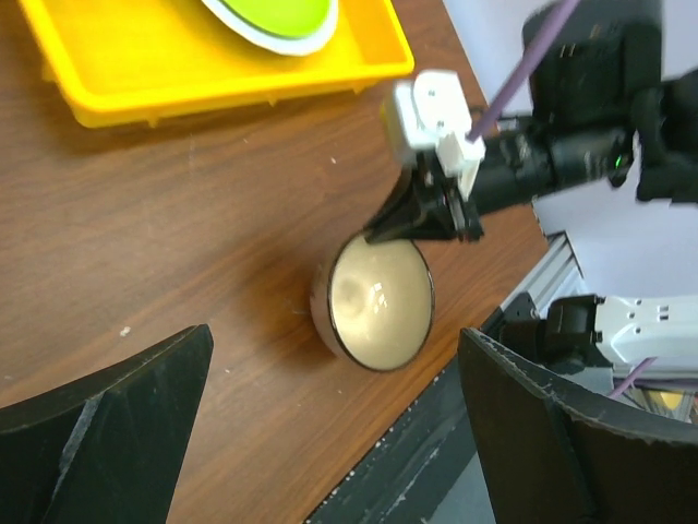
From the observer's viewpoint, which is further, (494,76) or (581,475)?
(494,76)

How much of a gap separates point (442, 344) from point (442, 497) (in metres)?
0.175

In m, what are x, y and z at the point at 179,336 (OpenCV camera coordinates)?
(-0.054, 0.022, 0.129)

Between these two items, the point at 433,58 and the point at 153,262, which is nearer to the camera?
the point at 153,262

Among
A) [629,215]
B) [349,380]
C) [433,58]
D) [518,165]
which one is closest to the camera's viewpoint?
[518,165]

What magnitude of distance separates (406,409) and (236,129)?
1.149ft

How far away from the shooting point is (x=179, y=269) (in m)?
0.357

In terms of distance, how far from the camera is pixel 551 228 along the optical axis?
2.641ft

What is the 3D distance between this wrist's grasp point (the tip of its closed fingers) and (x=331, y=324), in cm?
19.1

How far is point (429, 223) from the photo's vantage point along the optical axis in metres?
0.350

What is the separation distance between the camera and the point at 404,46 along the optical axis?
49.8 cm

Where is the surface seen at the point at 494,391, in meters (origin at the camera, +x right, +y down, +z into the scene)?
(0.036, 0.033, 0.110)

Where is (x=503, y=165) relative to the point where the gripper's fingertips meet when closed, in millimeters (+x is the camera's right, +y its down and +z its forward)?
(110, -93, 143)

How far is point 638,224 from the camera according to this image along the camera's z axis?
27.56 inches

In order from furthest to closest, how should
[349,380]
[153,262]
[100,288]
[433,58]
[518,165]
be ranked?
[433,58] → [349,380] → [153,262] → [100,288] → [518,165]

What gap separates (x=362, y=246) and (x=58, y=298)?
9.67 inches

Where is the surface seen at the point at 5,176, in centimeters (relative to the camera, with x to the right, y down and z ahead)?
(-24.6, -6.3, 29.5)

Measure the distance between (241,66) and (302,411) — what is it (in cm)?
34.5

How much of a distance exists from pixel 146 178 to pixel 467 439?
0.460 metres

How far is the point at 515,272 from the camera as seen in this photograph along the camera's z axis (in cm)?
67.4

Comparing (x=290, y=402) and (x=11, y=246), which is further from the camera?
(x=290, y=402)

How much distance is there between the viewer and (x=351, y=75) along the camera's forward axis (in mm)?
435

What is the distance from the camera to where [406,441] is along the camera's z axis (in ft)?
1.543

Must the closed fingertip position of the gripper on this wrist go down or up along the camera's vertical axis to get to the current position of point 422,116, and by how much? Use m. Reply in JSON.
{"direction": "up", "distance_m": 0.106}

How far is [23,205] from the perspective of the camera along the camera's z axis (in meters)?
0.298

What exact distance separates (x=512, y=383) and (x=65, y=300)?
0.320 m

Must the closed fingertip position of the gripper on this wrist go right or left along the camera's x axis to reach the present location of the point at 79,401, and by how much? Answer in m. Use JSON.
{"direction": "left", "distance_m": 0.046}
